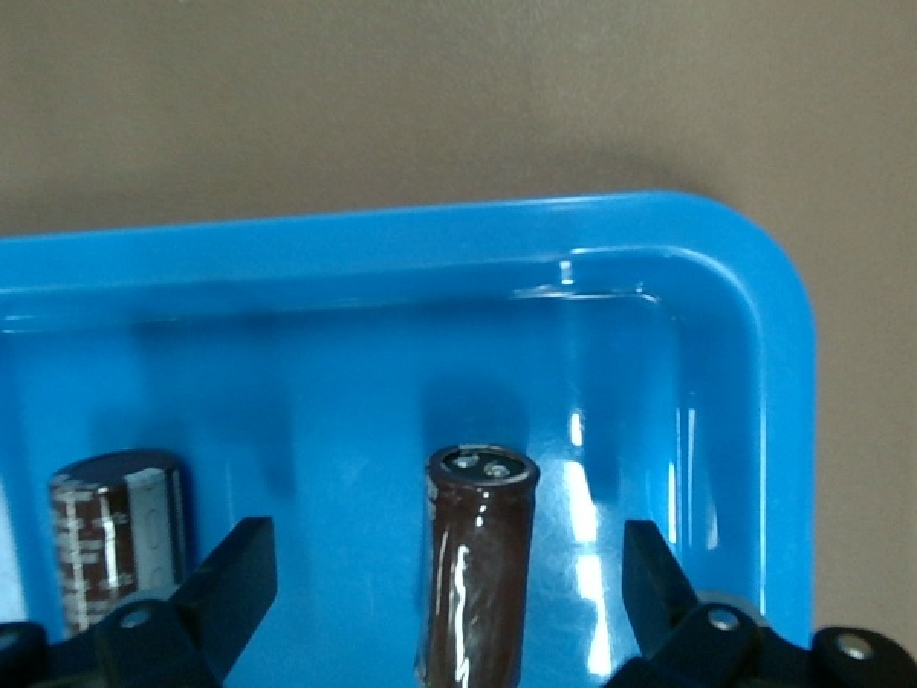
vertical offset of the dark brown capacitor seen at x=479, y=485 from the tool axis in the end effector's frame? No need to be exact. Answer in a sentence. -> Shift 3 cm up to line up.
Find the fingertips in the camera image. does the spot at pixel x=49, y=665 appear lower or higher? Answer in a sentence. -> The spot at pixel x=49, y=665 is lower in the camera image.
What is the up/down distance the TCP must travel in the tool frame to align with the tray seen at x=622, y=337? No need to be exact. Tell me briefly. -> Just 6 cm up.
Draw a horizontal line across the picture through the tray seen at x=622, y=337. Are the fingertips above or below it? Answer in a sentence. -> The fingertips appear below the tray seen at x=622, y=337 in the picture.
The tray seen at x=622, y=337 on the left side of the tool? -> no
